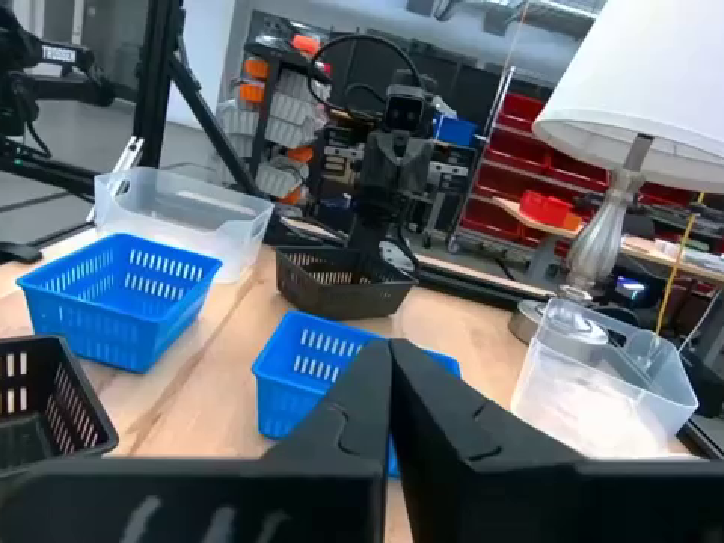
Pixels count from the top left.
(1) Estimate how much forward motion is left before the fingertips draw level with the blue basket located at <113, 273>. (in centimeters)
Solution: ~34.5 cm
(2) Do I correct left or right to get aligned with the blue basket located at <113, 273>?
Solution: Left
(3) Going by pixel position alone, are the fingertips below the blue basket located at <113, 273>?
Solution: Yes
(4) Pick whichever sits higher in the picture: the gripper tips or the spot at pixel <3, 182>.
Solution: The spot at pixel <3, 182>
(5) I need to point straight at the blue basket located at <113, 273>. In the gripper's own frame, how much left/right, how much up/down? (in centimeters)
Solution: Left 22.8 cm and down 10.9 cm
